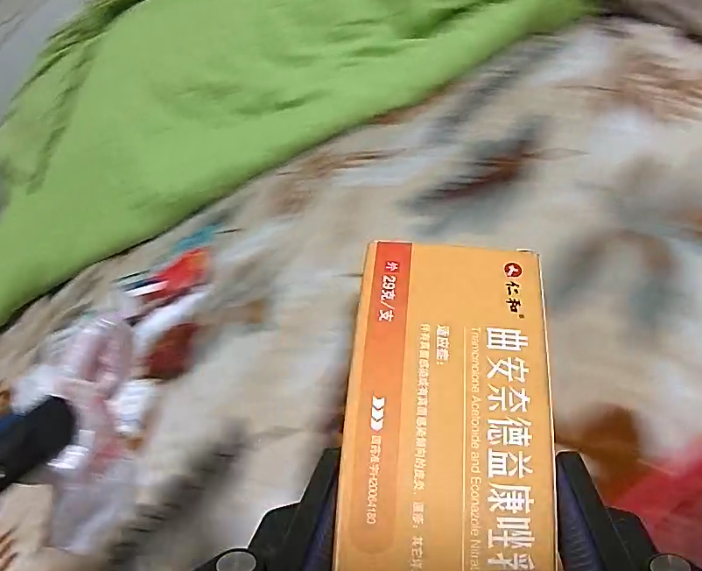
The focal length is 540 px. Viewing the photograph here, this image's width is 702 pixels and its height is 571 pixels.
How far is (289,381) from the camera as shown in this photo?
1.165 feet

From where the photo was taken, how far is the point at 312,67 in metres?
0.711

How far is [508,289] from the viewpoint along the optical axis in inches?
5.01

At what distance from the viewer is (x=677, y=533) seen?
6.77 inches

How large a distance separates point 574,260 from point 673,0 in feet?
1.278

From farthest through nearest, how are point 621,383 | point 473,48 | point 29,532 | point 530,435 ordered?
1. point 473,48
2. point 29,532
3. point 621,383
4. point 530,435

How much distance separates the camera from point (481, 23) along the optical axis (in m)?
0.604

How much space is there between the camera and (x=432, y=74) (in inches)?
24.43

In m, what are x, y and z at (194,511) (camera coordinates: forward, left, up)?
(0.312, 0.104, -0.140)

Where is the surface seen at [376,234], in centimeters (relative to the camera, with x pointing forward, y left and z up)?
(44.0, -2.1, 4.2)

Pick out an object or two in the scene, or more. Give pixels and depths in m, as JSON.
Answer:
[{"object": "orange medicine box", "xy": [450, 463], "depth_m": 0.102}]

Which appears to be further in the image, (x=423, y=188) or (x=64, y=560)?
(x=423, y=188)

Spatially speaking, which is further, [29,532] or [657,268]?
[29,532]

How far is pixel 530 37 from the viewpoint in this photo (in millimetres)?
612

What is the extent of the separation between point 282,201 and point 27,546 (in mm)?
441

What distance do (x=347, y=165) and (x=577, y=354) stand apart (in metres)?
0.348

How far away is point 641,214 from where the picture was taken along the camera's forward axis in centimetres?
29.6

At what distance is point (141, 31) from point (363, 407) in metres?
0.909
